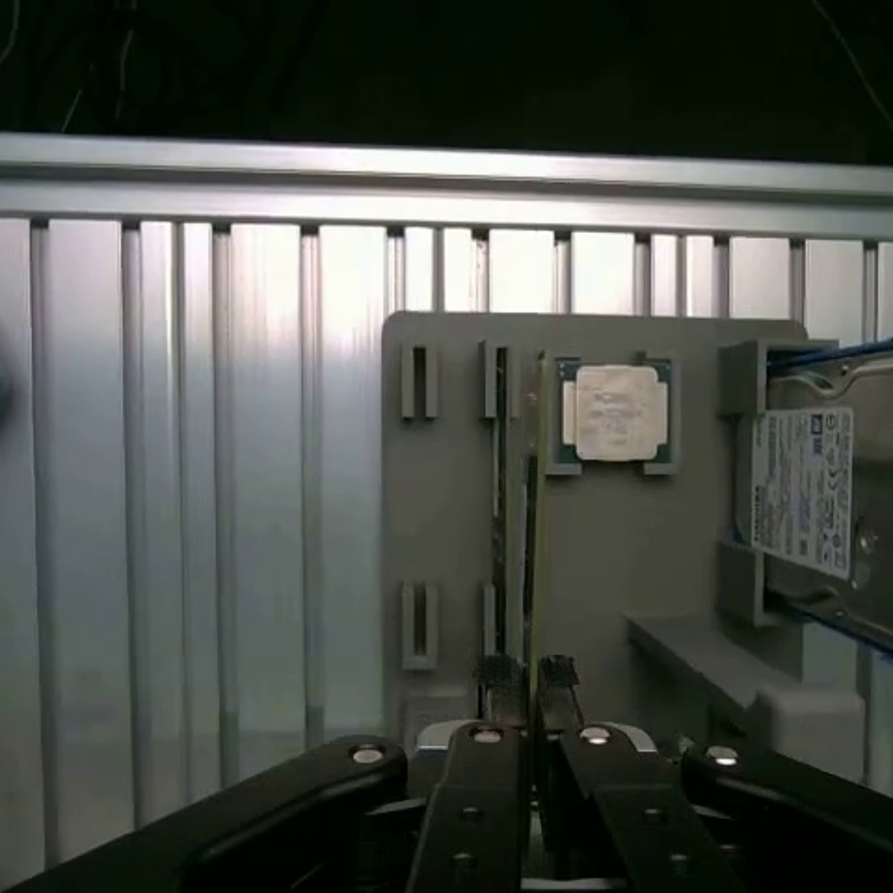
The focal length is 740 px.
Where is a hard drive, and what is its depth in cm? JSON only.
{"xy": [880, 512], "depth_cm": 23.8}
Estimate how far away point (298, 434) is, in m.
0.332
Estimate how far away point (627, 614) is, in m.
0.343
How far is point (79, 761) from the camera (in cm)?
32.5
